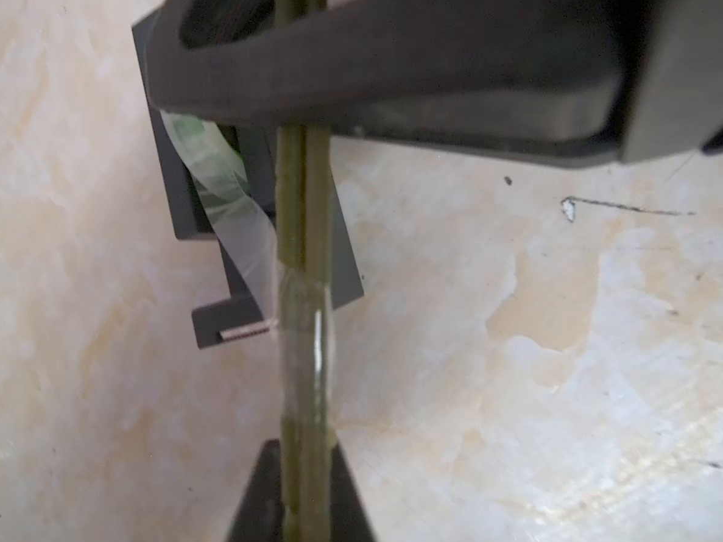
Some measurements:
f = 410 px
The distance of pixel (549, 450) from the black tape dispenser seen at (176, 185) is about 0.154 m.
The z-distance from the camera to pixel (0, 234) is 0.235 m.
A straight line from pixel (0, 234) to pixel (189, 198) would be 0.211 m long.
